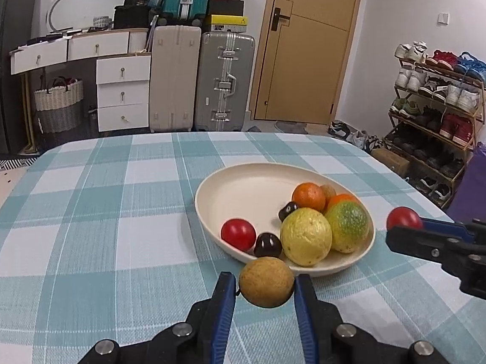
nearer the camera? the yellow fruit seen at [306, 235] or the cream plate Answer: The yellow fruit.
Does the brown round fruit seen at [266, 280] have a width larger than 4cm? Return a boolean. Answer: False
From this vantage point, how far off is the brown round fruit seen at [266, 280] in centimetres? Answer: 11.3cm.
the yellow fruit seen at [306, 235], width
(in centimetres) Answer: 4.6cm.
